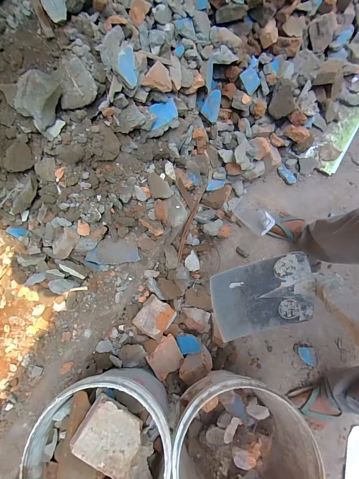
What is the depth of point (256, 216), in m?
1.04
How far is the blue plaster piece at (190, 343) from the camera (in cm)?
85.4
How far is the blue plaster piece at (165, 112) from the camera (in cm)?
78.4
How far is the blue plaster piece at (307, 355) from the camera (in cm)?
92.3
